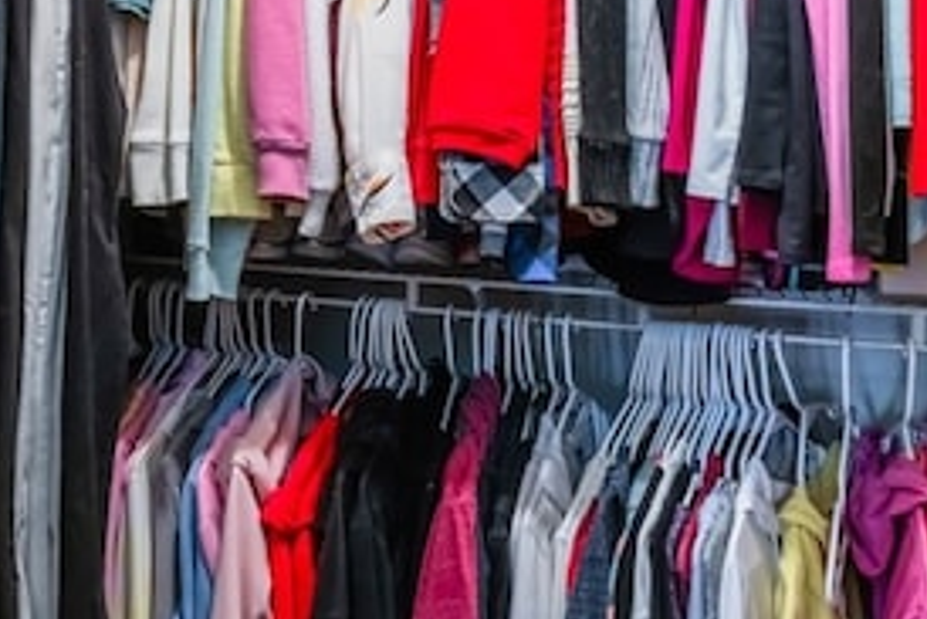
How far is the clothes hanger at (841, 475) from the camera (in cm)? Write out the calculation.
Edges: (852, 343), (834, 608)
Real span ≈ 27.1 cm
Span in pixels = √((852 − 834)² + (608 − 343)²) = 266 px
Focal length ≈ 1170 px
Distance = focal length × real span ÷ span in pixels = 1170 × 27.1 ÷ 266 = 119.2 cm
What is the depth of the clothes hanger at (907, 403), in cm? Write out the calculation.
Edges: (911, 341), (903, 451)
Real span ≈ 13.3 cm
Span in pixels = √((911 − 903)² + (451 − 341)²) = 110 px
Distance = focal length × real span ÷ span in pixels = 1170 × 13.3 ÷ 110 = 141.5 cm
